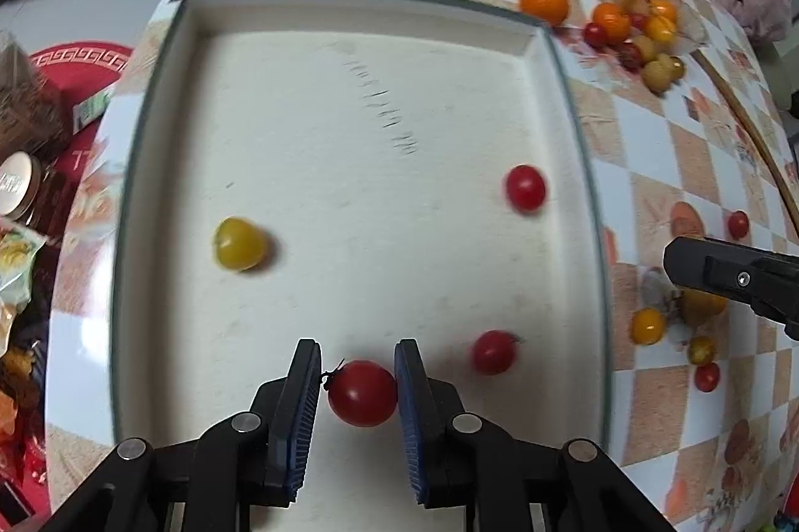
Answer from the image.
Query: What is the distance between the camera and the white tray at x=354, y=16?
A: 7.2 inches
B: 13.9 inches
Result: A: 7.2 inches
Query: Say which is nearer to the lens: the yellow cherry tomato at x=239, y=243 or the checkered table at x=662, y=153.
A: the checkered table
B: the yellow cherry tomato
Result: B: the yellow cherry tomato
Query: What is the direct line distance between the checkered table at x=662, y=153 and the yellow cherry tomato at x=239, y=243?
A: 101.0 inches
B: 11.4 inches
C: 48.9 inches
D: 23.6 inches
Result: B: 11.4 inches
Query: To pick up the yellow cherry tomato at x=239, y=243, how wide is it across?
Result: 0.9 inches
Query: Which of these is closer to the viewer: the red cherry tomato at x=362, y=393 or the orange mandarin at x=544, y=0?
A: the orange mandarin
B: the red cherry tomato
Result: B: the red cherry tomato
